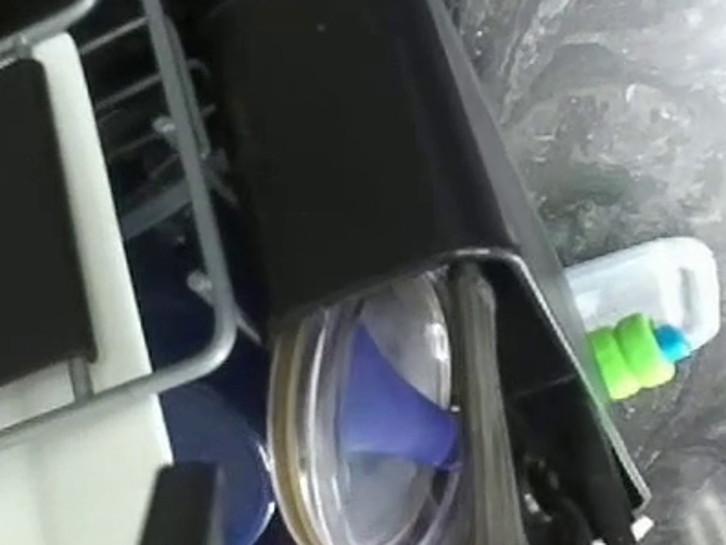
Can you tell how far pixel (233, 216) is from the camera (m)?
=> The distance from the camera to pixel (233, 216) is 0.305 m.
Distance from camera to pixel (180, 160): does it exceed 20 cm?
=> Yes.
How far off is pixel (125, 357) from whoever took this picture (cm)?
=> Pixel (125, 357) lies at roughly 28.9 cm from the camera.
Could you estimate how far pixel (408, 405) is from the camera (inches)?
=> The camera sees pixel (408, 405) at a depth of 12.9 in.
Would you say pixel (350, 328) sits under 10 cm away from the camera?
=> No.
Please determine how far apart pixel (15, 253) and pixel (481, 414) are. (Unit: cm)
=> Taking depth into account, pixel (15, 253) and pixel (481, 414) are 11.9 cm apart.
